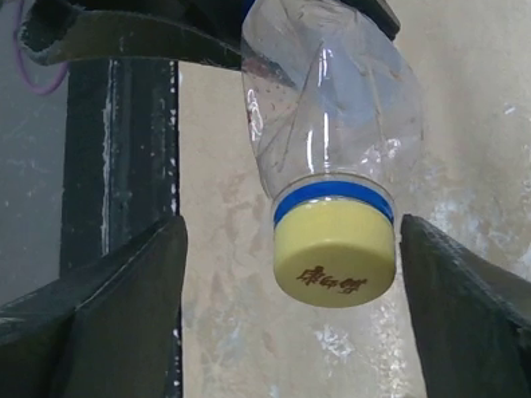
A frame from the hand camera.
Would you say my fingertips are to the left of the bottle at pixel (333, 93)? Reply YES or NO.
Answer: YES
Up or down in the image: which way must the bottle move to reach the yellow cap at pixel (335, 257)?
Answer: down
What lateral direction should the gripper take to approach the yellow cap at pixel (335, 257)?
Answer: right
